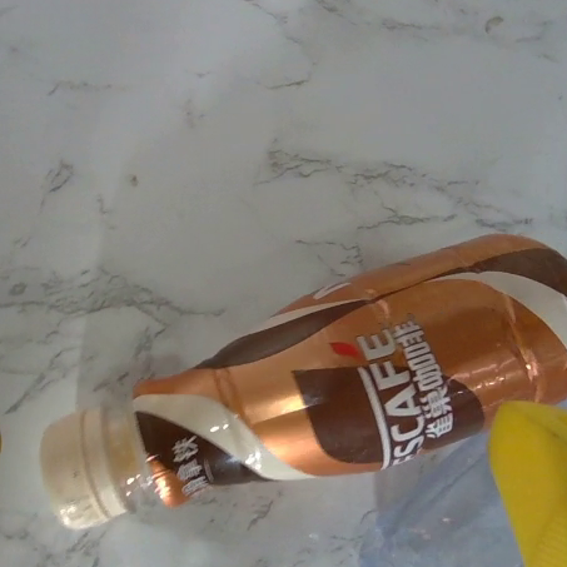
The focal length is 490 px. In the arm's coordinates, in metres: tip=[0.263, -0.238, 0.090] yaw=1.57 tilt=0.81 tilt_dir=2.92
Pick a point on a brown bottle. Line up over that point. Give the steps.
Brown bottle: at (366, 374)
Spot straight below the gripper: (211, 419)
Offset right in the picture: about 0.038 m
Offset up in the picture: about 0.012 m
Picture right, in the arm's axes = (cos(yaw), sin(yaw)) = (cos(1.57), sin(1.57)) = (0.001, 1.000)
Picture up, in the arm's axes = (-sin(yaw), cos(yaw)) = (-1.000, 0.001)
Move = offset right * picture right + offset up * picture up = 0.038 * (0.001, 1.000) + 0.012 * (-1.000, 0.001) = (-0.012, 0.038) m
Target = tip + move = (0.263, -0.238) + (-0.012, 0.038) = (0.251, -0.200) m
Length of the move = sqrt((-0.012)^2 + 0.038^2) = 0.040 m
Already lined up (within 0.02 m)? 0.040 >= 0.02, so no
